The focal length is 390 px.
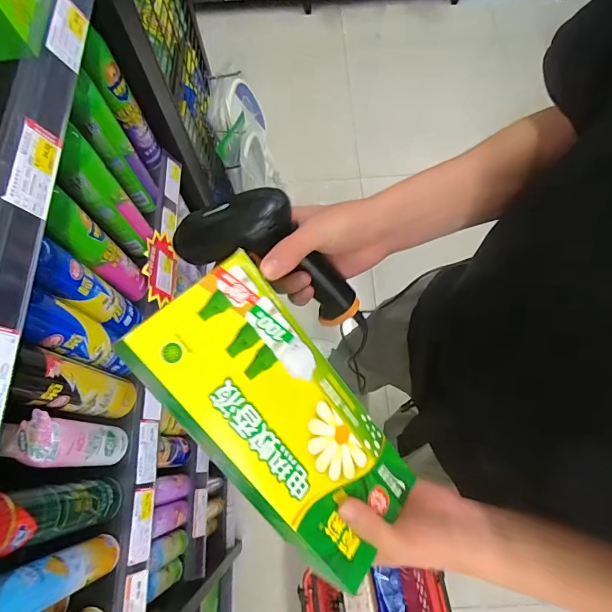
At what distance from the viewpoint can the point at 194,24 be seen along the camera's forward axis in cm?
102.1

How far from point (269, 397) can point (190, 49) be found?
3.364 feet

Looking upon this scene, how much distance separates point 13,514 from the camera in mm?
394

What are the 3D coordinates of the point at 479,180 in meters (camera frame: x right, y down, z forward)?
(0.153, -0.110, 0.343)

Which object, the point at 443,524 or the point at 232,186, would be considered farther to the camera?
the point at 232,186

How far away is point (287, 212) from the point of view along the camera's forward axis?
0.32 metres

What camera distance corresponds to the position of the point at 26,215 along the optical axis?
0.38 m

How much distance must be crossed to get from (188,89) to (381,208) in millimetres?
854

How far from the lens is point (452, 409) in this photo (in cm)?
42.9

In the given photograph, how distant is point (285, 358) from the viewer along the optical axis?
288 mm

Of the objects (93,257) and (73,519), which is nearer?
(73,519)

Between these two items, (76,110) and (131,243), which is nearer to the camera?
(76,110)

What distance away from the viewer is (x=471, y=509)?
1.097 feet

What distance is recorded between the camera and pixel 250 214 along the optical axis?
0.992 feet

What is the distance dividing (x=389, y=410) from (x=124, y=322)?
93.3 cm

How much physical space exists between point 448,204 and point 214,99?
3.381 ft

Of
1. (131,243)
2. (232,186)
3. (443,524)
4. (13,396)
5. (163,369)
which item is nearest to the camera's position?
(163,369)

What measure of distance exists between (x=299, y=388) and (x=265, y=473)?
0.06 metres

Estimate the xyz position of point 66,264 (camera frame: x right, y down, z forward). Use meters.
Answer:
(-0.301, -0.052, 0.491)

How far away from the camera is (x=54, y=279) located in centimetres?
47.8

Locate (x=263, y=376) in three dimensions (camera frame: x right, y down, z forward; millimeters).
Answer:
(-30, 50, 276)

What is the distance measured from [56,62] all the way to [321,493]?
0.53 meters

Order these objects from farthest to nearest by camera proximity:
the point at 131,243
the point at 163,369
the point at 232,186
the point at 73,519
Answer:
the point at 232,186 → the point at 131,243 → the point at 73,519 → the point at 163,369
